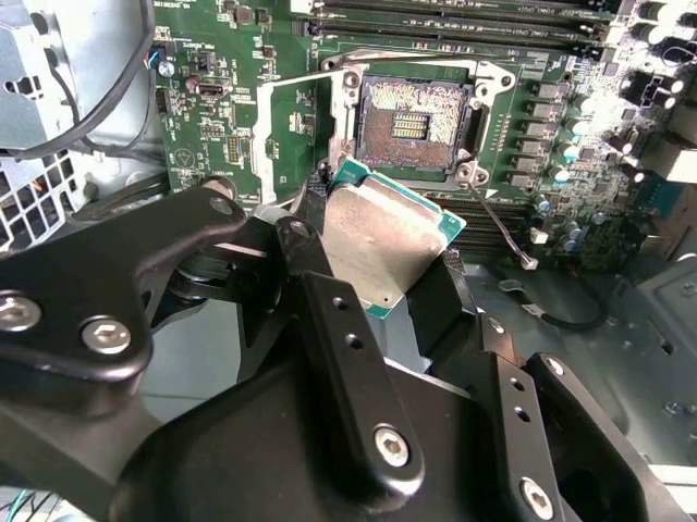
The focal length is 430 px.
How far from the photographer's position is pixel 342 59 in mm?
222

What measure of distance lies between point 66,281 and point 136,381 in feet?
0.067

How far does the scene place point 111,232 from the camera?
82 mm

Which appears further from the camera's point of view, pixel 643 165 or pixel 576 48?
pixel 643 165

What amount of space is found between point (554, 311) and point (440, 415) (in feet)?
0.691

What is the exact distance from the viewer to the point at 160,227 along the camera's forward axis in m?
0.090

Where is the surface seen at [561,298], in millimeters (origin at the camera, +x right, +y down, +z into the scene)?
(137, 25, 274)

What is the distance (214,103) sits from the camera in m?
0.239

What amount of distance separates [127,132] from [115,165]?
0.028 metres

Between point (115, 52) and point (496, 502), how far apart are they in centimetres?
26.9

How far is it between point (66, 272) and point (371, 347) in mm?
54

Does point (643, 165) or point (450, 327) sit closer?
point (450, 327)

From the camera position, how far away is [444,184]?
26.2 centimetres

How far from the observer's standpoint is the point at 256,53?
0.735 ft

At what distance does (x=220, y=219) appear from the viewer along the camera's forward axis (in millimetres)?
103

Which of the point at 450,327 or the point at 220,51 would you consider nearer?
the point at 450,327

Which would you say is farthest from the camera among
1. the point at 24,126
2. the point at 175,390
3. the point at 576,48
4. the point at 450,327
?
the point at 576,48

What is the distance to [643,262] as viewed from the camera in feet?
0.863

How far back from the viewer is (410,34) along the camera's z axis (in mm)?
215

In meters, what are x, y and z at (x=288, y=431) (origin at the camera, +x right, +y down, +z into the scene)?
(-0.009, 0.027, 0.066)

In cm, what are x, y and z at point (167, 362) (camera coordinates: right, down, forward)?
(-8.8, 5.1, 20.9)

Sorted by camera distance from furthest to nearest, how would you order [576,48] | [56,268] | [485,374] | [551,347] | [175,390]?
[551,347], [576,48], [175,390], [485,374], [56,268]

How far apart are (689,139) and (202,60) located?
25.9 centimetres
